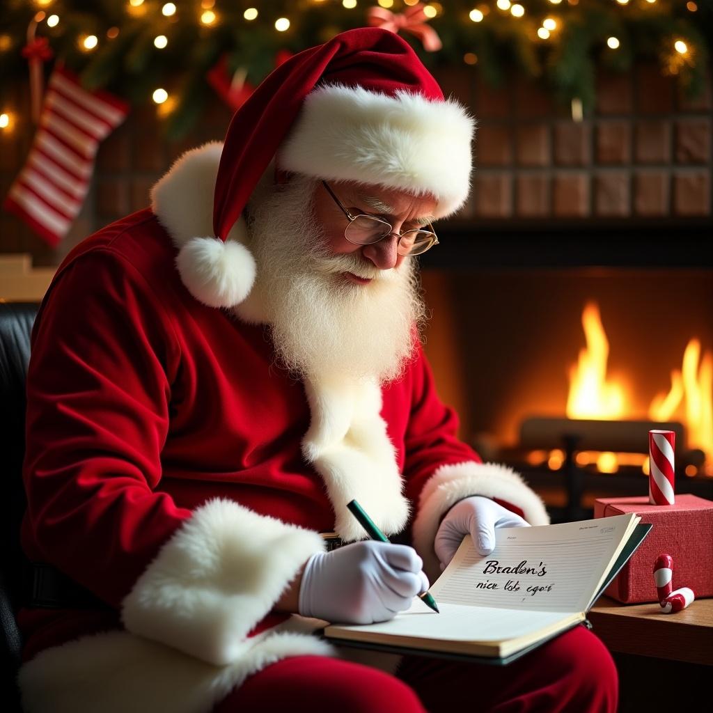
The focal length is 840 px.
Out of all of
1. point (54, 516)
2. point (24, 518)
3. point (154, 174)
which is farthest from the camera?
point (154, 174)

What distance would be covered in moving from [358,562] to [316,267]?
514 millimetres

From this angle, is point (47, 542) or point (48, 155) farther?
point (48, 155)

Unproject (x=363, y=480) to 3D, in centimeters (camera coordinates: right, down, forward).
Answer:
(1, 19, 131)

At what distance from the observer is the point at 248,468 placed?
126cm

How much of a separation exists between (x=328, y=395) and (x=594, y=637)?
518 mm

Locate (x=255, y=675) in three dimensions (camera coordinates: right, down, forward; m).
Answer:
(-0.12, 0.37, 0.99)

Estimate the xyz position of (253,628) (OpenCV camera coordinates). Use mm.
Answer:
(-128, 336, 1041)

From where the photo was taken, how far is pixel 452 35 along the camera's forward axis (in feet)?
8.92

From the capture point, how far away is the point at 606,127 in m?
2.73

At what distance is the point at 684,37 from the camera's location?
2.54 meters

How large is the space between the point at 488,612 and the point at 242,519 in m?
0.34

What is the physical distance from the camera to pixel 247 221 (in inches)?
54.6

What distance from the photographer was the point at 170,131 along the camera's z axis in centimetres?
291

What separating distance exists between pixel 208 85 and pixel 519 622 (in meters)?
2.40

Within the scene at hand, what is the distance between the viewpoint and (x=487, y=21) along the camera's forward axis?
271 centimetres

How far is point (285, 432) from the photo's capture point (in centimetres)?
132

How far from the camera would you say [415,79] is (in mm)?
1358

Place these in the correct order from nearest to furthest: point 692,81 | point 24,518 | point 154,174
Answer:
point 24,518
point 692,81
point 154,174

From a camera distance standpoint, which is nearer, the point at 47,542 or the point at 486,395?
the point at 47,542

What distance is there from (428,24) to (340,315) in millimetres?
1700

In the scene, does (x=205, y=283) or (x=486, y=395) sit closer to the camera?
(x=205, y=283)

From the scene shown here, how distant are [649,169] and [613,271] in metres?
0.40
